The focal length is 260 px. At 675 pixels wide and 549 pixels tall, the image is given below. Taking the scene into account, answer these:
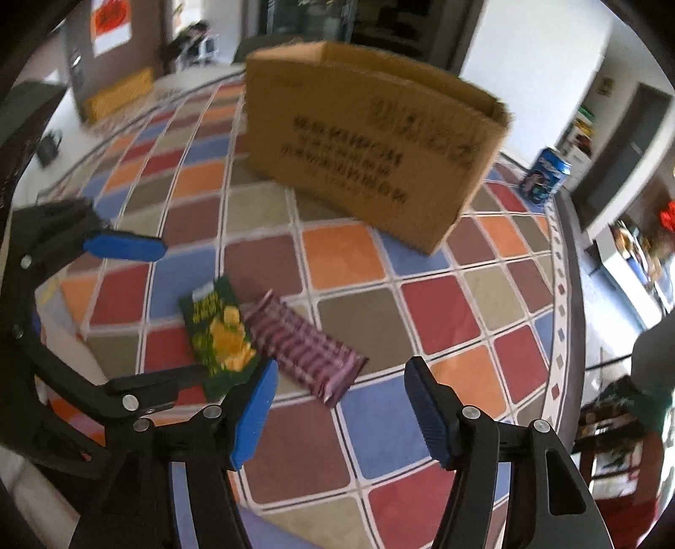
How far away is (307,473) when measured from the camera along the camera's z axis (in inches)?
5.60

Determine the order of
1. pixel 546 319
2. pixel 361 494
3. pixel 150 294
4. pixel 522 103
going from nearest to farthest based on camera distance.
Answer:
pixel 361 494 < pixel 150 294 < pixel 546 319 < pixel 522 103

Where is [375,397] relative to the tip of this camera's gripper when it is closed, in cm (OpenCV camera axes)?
(2.4, 4.1, 5.1)

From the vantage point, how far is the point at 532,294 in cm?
25.1

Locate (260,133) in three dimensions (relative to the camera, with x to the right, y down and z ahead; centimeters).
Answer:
(-8.3, -16.2, 22.3)

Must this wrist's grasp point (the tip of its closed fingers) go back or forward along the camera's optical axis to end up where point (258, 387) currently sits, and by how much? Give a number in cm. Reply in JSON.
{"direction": "back", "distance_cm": 3.6}

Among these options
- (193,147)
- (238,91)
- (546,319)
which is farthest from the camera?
(238,91)

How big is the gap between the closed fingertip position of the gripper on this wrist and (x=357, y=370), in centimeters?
5.9

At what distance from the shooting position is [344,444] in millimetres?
158

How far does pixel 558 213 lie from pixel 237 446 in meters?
0.60

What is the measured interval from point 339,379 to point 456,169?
6.82 inches

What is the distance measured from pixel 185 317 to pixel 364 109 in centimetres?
20.8

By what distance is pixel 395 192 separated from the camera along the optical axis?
0.683ft

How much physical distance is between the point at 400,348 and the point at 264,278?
5.01 inches

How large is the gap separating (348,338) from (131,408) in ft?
0.52

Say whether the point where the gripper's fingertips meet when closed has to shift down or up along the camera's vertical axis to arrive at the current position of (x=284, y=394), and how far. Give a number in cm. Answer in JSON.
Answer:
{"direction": "down", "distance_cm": 3.7}

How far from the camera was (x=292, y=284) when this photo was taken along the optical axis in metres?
0.22

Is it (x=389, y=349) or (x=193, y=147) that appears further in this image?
(x=193, y=147)

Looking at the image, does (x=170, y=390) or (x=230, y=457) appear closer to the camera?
(x=230, y=457)

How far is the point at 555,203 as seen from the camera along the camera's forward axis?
1.270ft

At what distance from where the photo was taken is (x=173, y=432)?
0.210ft

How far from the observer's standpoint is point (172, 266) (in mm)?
210

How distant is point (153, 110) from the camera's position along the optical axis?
1.316ft

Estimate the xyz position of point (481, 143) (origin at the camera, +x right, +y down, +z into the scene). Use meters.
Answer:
(0.093, -0.098, 0.134)

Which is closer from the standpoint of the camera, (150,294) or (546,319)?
(150,294)

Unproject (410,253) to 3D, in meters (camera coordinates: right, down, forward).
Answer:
(0.069, -0.038, 0.251)
